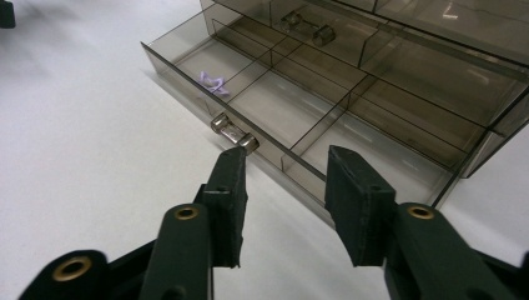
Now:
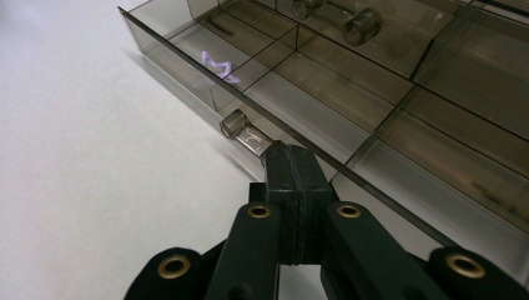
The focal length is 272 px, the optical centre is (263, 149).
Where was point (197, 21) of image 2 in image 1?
[213, 37]
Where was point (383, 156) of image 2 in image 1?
[348, 122]
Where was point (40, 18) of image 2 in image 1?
[92, 40]
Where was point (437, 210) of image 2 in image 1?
[382, 153]
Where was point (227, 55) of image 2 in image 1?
[233, 63]
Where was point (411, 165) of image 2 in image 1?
[366, 127]
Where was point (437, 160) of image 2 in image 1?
[381, 121]
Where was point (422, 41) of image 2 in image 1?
[358, 42]
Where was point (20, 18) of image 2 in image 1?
[77, 40]
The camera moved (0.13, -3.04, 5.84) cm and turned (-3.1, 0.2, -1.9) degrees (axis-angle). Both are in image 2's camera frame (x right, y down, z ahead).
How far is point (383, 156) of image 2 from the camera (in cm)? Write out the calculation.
In image 1: (348, 122)
Lens distortion: small
Corrected for the turn = (348, 122) rotated by (3.1, -0.2, 1.9) degrees = (349, 110)
Shift in y = 110 - 156 = -46 px
Pixels from centre = 110 - 149 = -39 px
Depth = (focal length · move down - pixels from centre · move ahead) / shift = (272 · (-3.04) - (-39) · 5.84) / (-46) = (-826.88 - (-227.76)) / (-46) = -599.12 / (-46) = 13.0 cm
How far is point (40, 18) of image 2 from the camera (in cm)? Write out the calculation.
In image 1: (92, 40)
Lens distortion: small
Corrected for the turn = (92, 40) rotated by (3.1, -0.2, 1.9) degrees = (91, 16)
Shift in x = 91 - 40 = 51 px
Pixels from centre = 91 - 263 = -172 px
Depth = (focal length · move right - pixels from centre · move ahead) / shift = (272 · 0.13 - (-172) · 5.84) / 51 = (35.36 - (-1004.48)) / 51 = 1039.84 / 51 = 20.4 cm
